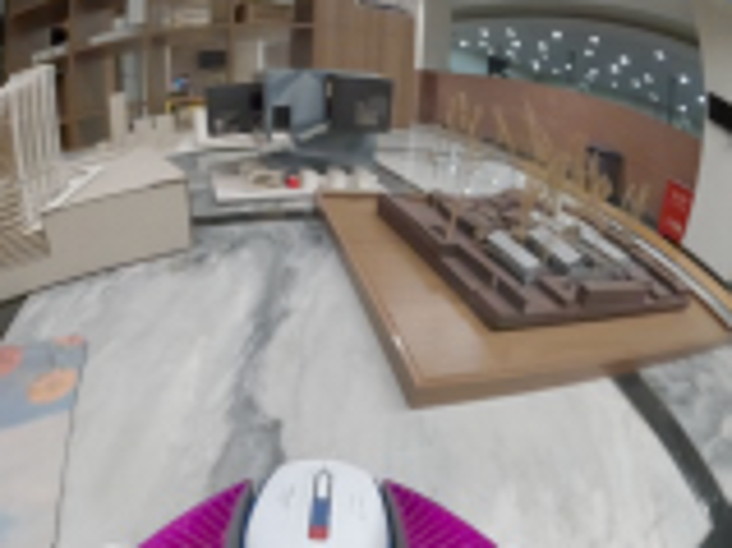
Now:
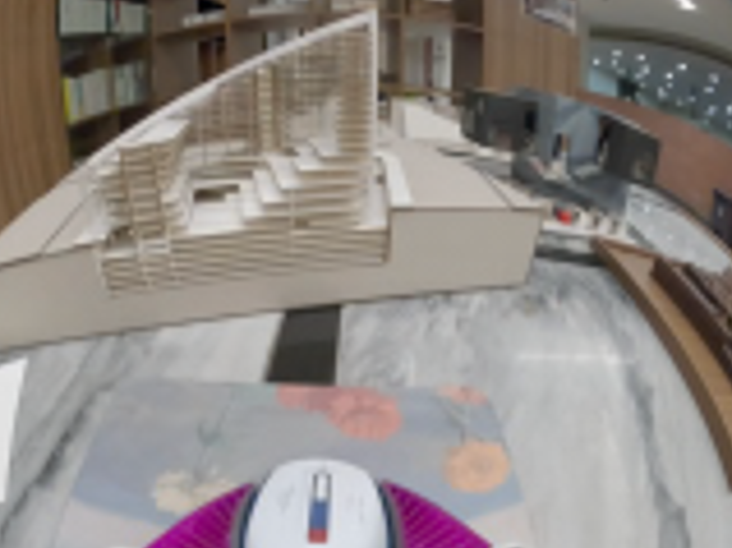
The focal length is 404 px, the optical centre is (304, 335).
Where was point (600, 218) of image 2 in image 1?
[336, 175]
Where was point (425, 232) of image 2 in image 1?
[73, 224]
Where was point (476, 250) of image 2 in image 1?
[125, 228]
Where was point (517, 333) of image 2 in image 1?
[152, 288]
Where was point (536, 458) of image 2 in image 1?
[103, 379]
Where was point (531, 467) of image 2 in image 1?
[94, 386]
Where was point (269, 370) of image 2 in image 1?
out of view
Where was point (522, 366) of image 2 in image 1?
[137, 312]
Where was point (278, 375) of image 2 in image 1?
out of view
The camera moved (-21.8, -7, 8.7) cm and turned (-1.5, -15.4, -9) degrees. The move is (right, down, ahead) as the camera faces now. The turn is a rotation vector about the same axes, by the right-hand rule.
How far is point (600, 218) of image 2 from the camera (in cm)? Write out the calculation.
In image 1: (336, 175)
Lens distortion: too large to triangulate
Estimated depth ≈ 49.9 cm
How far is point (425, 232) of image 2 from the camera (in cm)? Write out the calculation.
In image 1: (73, 224)
Lens distortion: too large to triangulate
Estimated depth ≈ 32.1 cm
